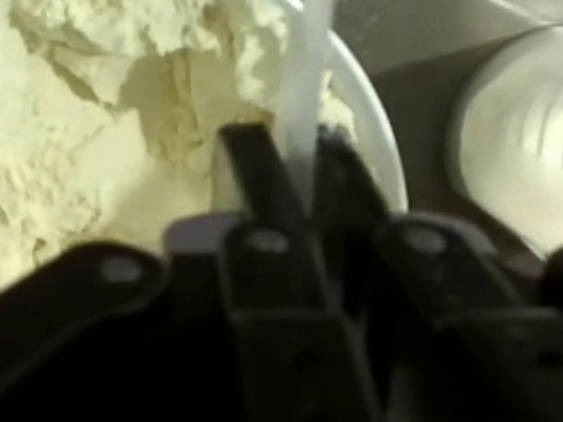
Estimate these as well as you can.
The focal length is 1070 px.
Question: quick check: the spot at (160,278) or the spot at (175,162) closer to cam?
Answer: The spot at (160,278)

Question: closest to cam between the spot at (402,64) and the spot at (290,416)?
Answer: The spot at (290,416)

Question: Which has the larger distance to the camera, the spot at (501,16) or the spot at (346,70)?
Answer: The spot at (501,16)

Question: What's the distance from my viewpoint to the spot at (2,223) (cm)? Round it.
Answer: 29 cm

